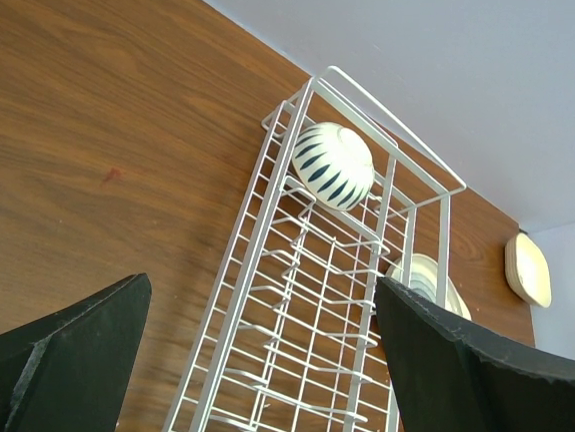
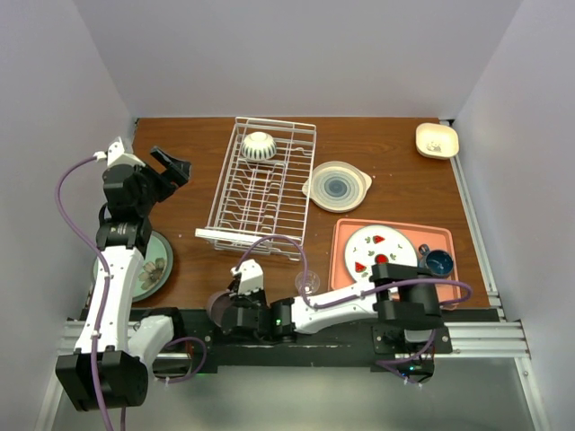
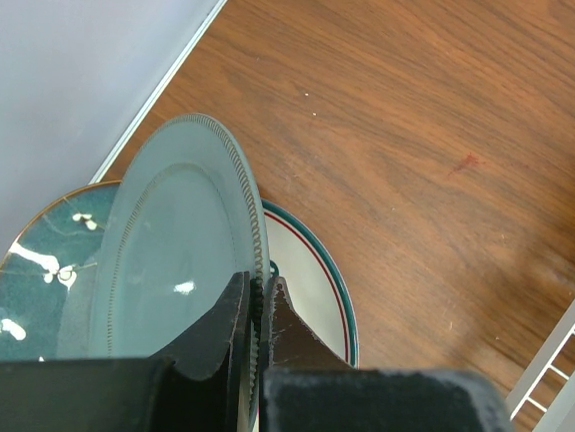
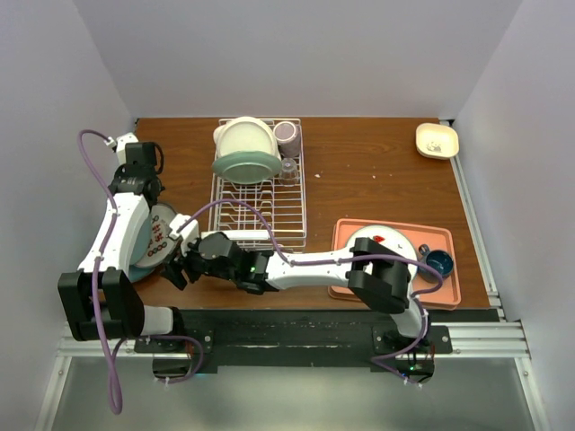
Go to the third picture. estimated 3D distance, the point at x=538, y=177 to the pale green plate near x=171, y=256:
275 mm
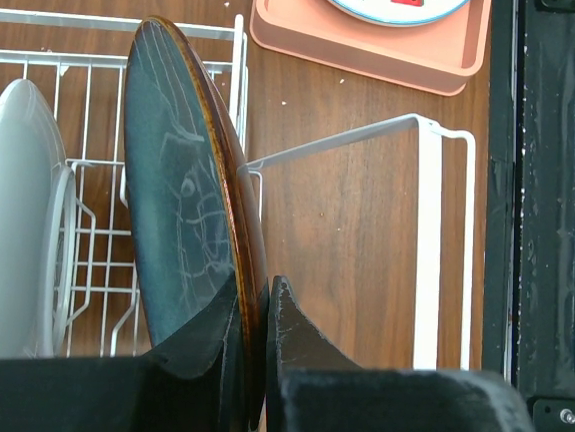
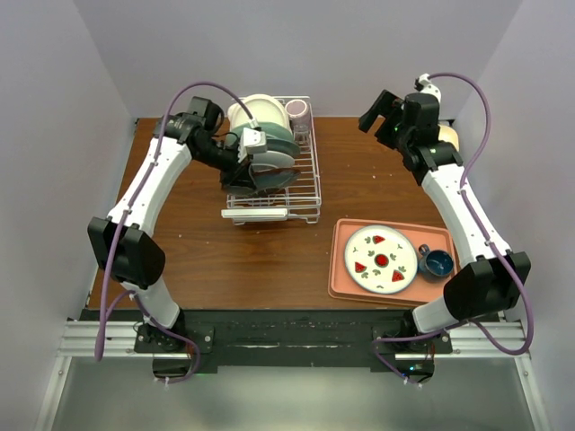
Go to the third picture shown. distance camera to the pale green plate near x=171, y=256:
205 mm
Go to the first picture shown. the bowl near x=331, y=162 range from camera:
422 mm
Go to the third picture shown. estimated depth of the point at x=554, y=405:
230 mm
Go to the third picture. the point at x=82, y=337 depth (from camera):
303 mm
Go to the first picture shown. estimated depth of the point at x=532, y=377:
58 mm
